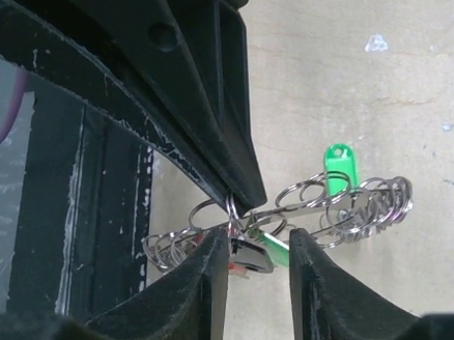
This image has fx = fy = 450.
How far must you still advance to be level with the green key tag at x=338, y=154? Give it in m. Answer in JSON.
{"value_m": 0.147}
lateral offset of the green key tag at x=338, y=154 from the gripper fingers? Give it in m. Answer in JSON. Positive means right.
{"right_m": 0.057}
